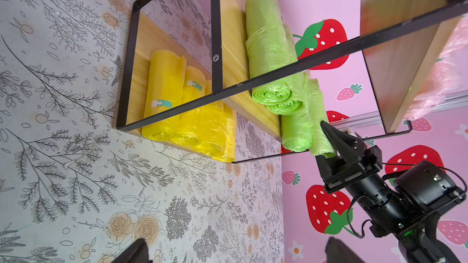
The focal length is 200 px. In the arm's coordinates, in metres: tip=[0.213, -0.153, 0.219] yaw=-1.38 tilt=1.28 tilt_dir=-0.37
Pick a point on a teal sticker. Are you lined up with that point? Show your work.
Teal sticker: pixel (156, 103)
Spot straight below the gripper: (48, 244)
Offset right in the image ~ 0.046 m
Offset up in the image ~ 0.162 m
Image right, in the arm's axes = (cos(yaw), sin(yaw)) = (cos(-1.38), sin(-1.38)) = (0.190, -0.982)
Image up, in the arm's axes = (-sin(yaw), cos(yaw)) = (0.982, 0.190)
Move = offset right * image right + offset up * image up = 0.046 * (0.190, -0.982) + 0.162 * (0.982, 0.190) = (0.168, -0.014) m
New position = tip + move = (0.213, -0.153) + (0.168, -0.014) = (0.381, -0.167) m
Distance to move = sqrt(0.168**2 + (-0.014)**2) = 0.169 m
Lined up (within 0.02 m)? 0.169 >= 0.02, so no
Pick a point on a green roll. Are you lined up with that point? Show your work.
Green roll: pixel (322, 147)
Spot straight below the gripper: (48, 244)
Offset right in the image ~ 0.226 m
Offset up in the image ~ 0.127 m
Image right, in the arm's axes = (cos(yaw), sin(yaw)) = (cos(-1.38), sin(-1.38)) = (0.190, -0.982)
Image up, in the arm's axes = (-sin(yaw), cos(yaw)) = (0.982, 0.190)
Move = offset right * image right + offset up * image up = 0.226 * (0.190, -0.982) + 0.127 * (0.982, 0.190) = (0.168, -0.198) m
New position = tip + move = (0.213, -0.153) + (0.168, -0.198) = (0.381, -0.351) m
Distance to move = sqrt(0.168**2 + (-0.198)**2) = 0.260 m
Lined up (within 0.02 m)? 0.260 >= 0.02, so no
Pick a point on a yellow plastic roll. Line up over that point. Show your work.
Yellow plastic roll: pixel (166, 75)
Spot straight below the gripper: (48, 244)
Offset right in the image ~ 0.046 m
Offset up in the image ~ 0.208 m
Image right, in the arm's axes = (cos(yaw), sin(yaw)) = (cos(-1.38), sin(-1.38)) = (0.190, -0.982)
Image up, in the arm's axes = (-sin(yaw), cos(yaw)) = (0.982, 0.190)
Move = offset right * image right + offset up * image up = 0.046 * (0.190, -0.982) + 0.208 * (0.982, 0.190) = (0.213, -0.006) m
New position = tip + move = (0.213, -0.153) + (0.213, -0.006) = (0.426, -0.159) m
Distance to move = sqrt(0.213**2 + (-0.006)**2) = 0.213 m
Lined up to begin with (within 0.02 m)? 0.213 >= 0.02, so no
